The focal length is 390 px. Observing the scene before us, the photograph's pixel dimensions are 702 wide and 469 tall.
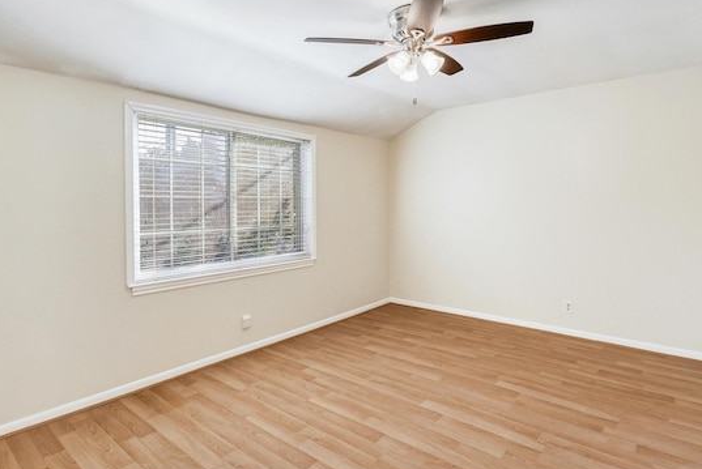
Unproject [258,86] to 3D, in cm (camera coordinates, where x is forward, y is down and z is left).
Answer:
(316, -121, 76)

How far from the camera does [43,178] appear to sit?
2.38 meters

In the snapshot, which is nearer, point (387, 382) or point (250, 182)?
point (387, 382)

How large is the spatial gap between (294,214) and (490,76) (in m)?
2.30

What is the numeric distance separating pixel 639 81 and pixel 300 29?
119 inches

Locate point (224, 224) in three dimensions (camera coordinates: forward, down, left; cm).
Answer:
(345, -10, 112)

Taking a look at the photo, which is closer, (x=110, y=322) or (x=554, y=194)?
(x=110, y=322)

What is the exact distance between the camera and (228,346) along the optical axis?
11.2 feet

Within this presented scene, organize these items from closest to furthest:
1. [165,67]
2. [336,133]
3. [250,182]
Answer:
[165,67]
[250,182]
[336,133]

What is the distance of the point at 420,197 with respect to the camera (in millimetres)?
4931

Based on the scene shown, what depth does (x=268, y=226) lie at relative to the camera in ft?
12.6

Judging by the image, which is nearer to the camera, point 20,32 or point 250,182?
point 20,32

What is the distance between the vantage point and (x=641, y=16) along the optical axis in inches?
94.8

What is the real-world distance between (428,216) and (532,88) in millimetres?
1811

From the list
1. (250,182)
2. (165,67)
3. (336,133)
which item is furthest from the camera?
(336,133)

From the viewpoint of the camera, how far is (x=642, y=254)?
3532mm

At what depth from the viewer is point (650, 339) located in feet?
11.6

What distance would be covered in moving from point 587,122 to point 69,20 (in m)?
4.12

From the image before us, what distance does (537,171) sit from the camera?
404 centimetres

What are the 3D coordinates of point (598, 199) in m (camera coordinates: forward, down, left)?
(3.71, -0.34, -2.33)

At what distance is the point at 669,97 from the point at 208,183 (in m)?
4.00

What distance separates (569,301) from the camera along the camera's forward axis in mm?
3935

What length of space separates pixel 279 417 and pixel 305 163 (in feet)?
8.30
